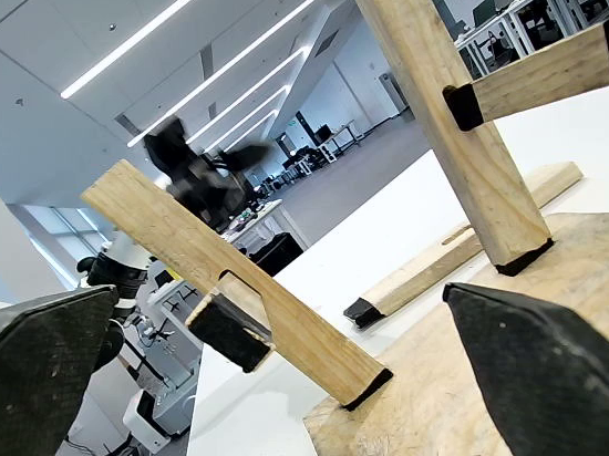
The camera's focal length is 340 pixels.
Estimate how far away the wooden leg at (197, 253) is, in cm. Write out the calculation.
True size ~ 23.1 cm
Edges: (101, 177), (372, 391)
Apparent size = sqrt((372 - 101)**2 + (391 - 177)**2) = 345 px
Distance from the camera = focal length * true size / apparent size = 340 * 23.1 / 345 = 22.8 cm
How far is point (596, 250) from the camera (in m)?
0.169
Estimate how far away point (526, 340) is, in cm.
6.5
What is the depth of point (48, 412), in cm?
7.0
